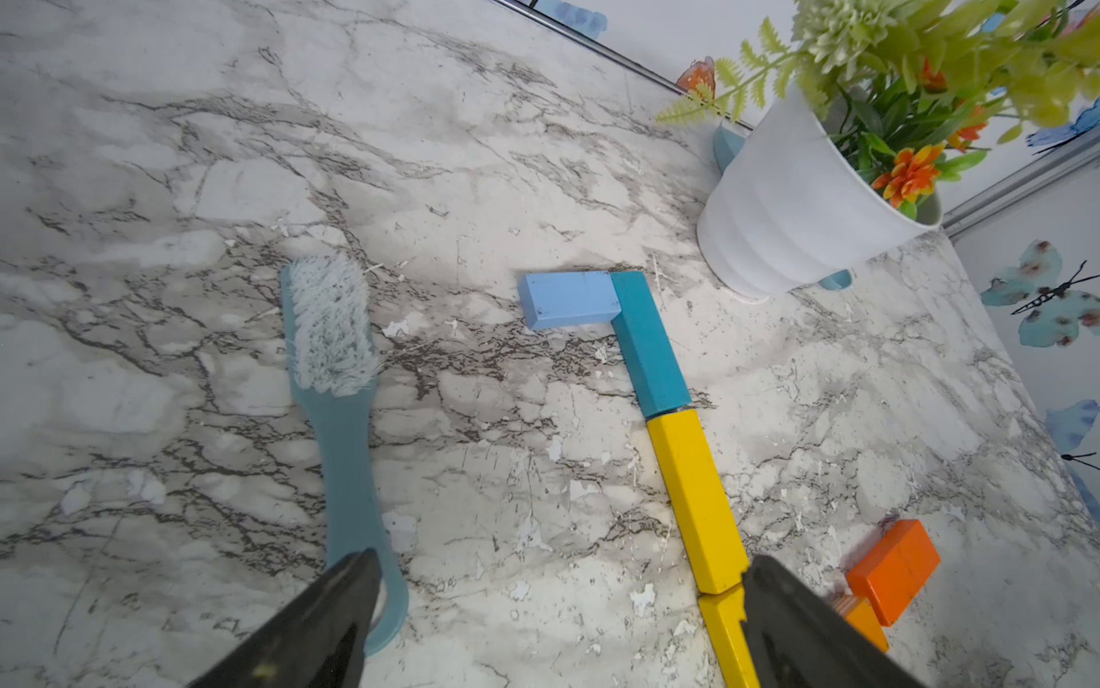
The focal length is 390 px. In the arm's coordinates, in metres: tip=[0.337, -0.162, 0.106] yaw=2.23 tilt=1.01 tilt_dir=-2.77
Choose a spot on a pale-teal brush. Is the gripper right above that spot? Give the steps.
Pale-teal brush: pixel (350, 429)
Where the gripper would land: (467, 567)
Error right in the image ≈ -0.058 m
Error up in the image ≈ 0.051 m
Image right, in the arm's axes = (cos(yaw), sin(yaw)) = (cos(2.23), sin(2.23)) = (-0.612, 0.790)
Image up, in the arm's axes = (-sin(yaw), cos(yaw)) = (-0.790, -0.612)
Move = error right × image right + error up × image up = -0.058 × (-0.612, 0.790) + 0.051 × (-0.790, -0.612) = (-0.005, -0.077) m
Target = tip + move = (0.337, -0.162) + (-0.005, -0.077) = (0.332, -0.239) m
Distance to move = √((-0.005)² + (-0.077)²) = 0.077 m
Lined up (within 0.02 m)? 0.077 ≥ 0.02, so no
